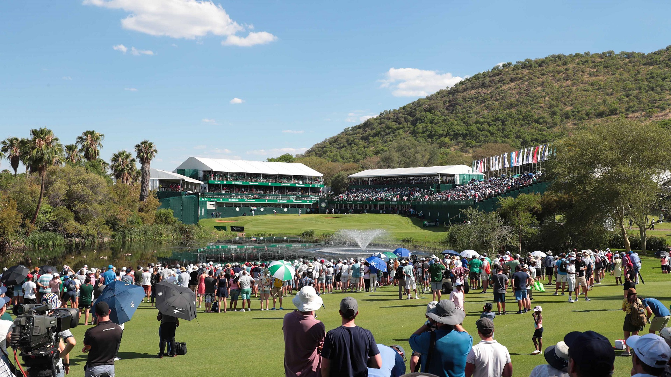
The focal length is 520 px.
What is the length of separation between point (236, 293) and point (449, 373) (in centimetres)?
1307

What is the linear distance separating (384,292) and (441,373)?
16538 mm

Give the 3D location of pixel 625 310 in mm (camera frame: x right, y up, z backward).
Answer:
(5588, -2355, -10000)

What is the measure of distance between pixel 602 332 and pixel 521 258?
10.9m

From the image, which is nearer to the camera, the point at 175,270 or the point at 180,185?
the point at 175,270

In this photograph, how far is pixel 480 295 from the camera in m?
19.4

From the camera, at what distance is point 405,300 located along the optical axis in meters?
18.8

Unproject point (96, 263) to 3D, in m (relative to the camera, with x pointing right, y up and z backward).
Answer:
(-17.00, -5.37, -36.97)

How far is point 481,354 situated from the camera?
5.79 metres

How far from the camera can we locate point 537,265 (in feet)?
71.3

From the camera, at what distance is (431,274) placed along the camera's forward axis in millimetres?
16250

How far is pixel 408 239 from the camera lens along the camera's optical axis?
52562 mm

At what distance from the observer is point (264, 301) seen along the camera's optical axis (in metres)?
20.2

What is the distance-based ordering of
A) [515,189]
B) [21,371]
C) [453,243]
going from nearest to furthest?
[21,371] → [453,243] → [515,189]

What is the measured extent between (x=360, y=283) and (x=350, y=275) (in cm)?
156

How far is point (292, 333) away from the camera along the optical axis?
5953 millimetres

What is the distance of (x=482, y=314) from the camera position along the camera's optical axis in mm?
7594

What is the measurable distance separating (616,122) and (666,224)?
18347mm

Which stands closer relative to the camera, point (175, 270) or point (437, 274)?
point (437, 274)

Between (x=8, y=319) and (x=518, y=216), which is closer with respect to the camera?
(x=8, y=319)

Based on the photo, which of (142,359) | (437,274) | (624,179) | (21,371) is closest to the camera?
(21,371)

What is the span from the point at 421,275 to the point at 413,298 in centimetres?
419

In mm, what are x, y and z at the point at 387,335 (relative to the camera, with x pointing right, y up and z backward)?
(1213, -3443, -12125)
